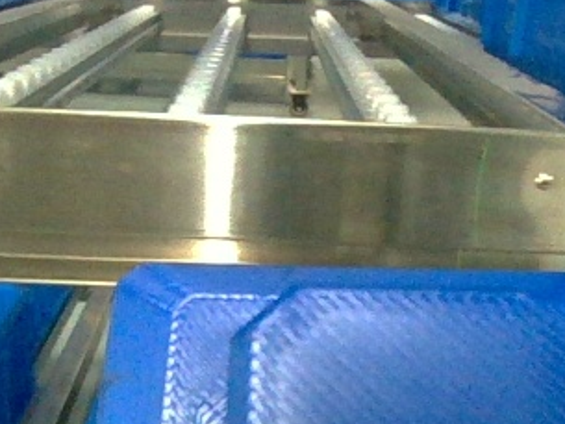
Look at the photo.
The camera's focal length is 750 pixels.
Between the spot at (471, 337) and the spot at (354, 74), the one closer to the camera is the spot at (471, 337).
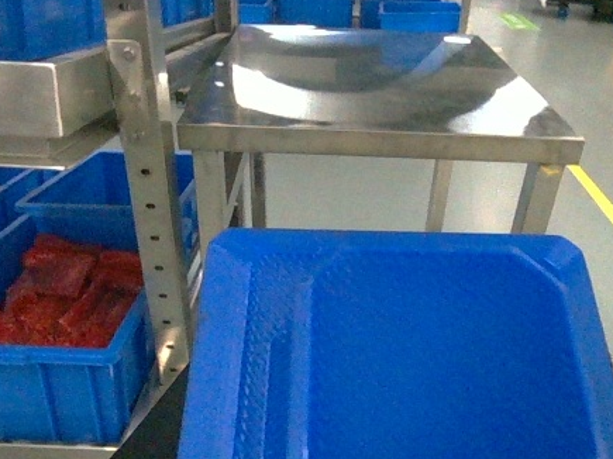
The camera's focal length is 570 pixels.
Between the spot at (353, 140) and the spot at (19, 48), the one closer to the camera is the spot at (19, 48).
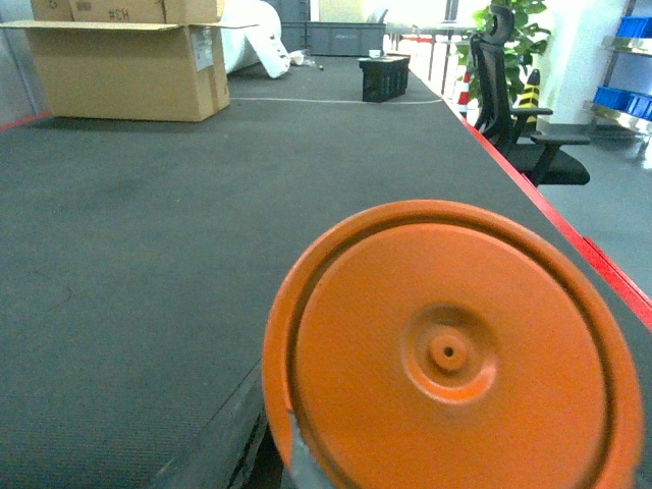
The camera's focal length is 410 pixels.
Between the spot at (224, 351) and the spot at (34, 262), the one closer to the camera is the spot at (224, 351).
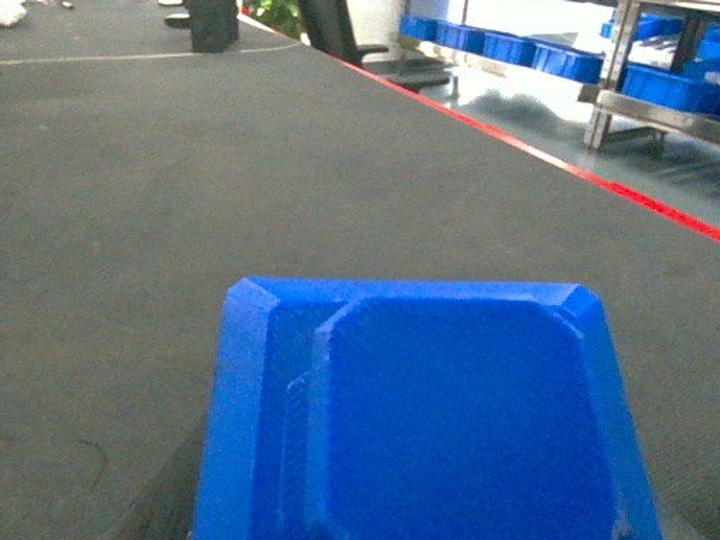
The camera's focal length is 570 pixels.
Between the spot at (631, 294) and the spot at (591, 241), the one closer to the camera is the spot at (631, 294).
